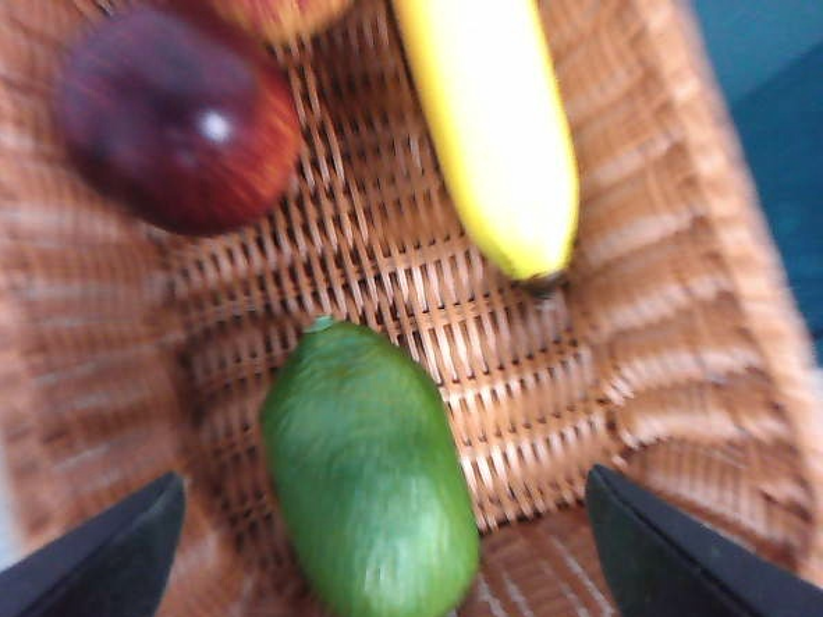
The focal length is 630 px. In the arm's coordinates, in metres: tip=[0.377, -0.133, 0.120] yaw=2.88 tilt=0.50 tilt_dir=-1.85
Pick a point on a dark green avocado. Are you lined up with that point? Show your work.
Dark green avocado: at (371, 481)
Where the gripper would land: (391, 474)
Offset right in the image ≈ -0.005 m
Offset up in the image ≈ -0.002 m
Image right, in the arm's axes = (cos(yaw), sin(yaw)) = (cos(2.88), sin(2.88)) = (-0.966, 0.259)
Image up, in the arm's axes = (-sin(yaw), cos(yaw)) = (-0.259, -0.966)
Move = offset right * image right + offset up * image up = -0.005 * (-0.966, 0.259) + (-0.002) * (-0.259, -0.966) = (0.005, 0.001) m
Goal = tip + move = (0.377, -0.133) + (0.005, 0.001) = (0.382, -0.132) m
Distance to move = sqrt(0.005^2 + 0.001^2) = 0.005 m
Lined up (within 0.02 m)? 0.005 < 0.02, so yes
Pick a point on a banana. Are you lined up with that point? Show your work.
Banana: at (492, 126)
Where the gripper would land: (391, 474)
Offset right in the image ≈ 0.031 m
Offset up in the image ≈ 0.097 m
Image right, in the arm's axes = (cos(yaw), sin(yaw)) = (cos(2.88), sin(2.88)) = (-0.966, 0.259)
Image up, in the arm's axes = (-sin(yaw), cos(yaw)) = (-0.259, -0.966)
Move = offset right * image right + offset up * image up = 0.031 * (-0.966, 0.259) + 0.097 * (-0.259, -0.966) = (-0.055, -0.086) m
Goal = tip + move = (0.377, -0.133) + (-0.055, -0.086) = (0.322, -0.219) m
Distance to move = sqrt((-0.055)^2 + (-0.086)^2) = 0.102 m
Lined up (within 0.02 m)? 0.102 >= 0.02, so no
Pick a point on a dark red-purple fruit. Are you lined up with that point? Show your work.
Dark red-purple fruit: at (178, 117)
Where the gripper would land: (391, 474)
Offset right in the image ≈ -0.053 m
Offset up in the image ≈ 0.088 m
Image right, in the arm's axes = (cos(yaw), sin(yaw)) = (cos(2.88), sin(2.88)) = (-0.966, 0.259)
Image up, in the arm's axes = (-sin(yaw), cos(yaw)) = (-0.259, -0.966)
Move = offset right * image right + offset up * image up = -0.053 * (-0.966, 0.259) + 0.088 * (-0.259, -0.966) = (0.028, -0.099) m
Goal = tip + move = (0.377, -0.133) + (0.028, -0.099) = (0.405, -0.232) m
Distance to move = sqrt(0.028^2 + (-0.099)^2) = 0.103 m
Lined up (within 0.02 m)? 0.103 >= 0.02, so no
